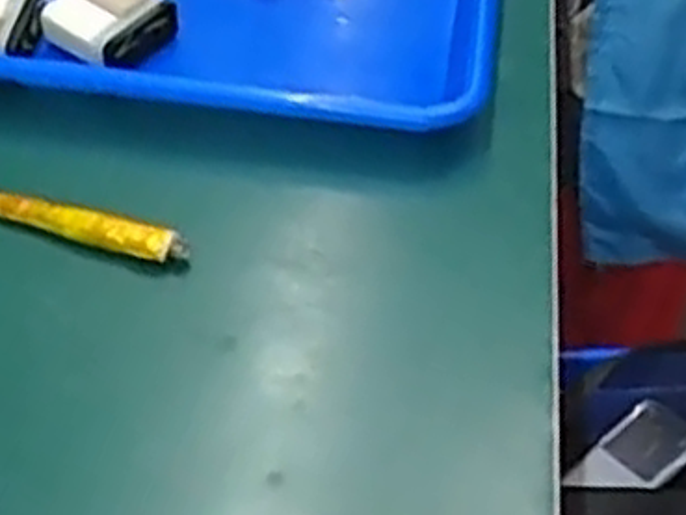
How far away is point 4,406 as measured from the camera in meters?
0.49

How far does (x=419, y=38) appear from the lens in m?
0.64

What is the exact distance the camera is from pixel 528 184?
1.906ft

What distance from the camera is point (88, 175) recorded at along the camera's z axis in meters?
0.56

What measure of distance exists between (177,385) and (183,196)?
0.10 m

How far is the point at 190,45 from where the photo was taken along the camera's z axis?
2.070ft

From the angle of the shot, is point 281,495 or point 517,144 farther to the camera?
point 517,144

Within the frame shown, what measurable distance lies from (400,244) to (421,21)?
0.507ft

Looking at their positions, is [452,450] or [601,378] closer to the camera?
[452,450]

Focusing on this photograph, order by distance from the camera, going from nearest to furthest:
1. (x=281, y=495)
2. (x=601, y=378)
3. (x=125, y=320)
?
(x=281, y=495), (x=125, y=320), (x=601, y=378)

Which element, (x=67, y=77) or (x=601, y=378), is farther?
(x=601, y=378)

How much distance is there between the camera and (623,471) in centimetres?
76.7

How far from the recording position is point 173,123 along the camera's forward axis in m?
0.58

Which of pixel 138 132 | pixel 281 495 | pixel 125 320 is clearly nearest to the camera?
pixel 281 495

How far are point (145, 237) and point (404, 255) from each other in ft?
0.37

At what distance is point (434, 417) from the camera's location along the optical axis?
485mm

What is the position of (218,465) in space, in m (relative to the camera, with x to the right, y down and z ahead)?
(-0.047, 0.079, 0.473)

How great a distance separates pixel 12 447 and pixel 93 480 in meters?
0.04

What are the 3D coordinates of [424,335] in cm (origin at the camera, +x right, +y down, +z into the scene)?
(3.5, 3.3, 51.2)

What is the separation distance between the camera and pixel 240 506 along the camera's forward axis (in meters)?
0.46

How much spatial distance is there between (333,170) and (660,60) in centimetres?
44.7

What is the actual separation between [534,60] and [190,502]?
303 millimetres

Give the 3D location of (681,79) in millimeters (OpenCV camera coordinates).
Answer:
(265, -140, 932)
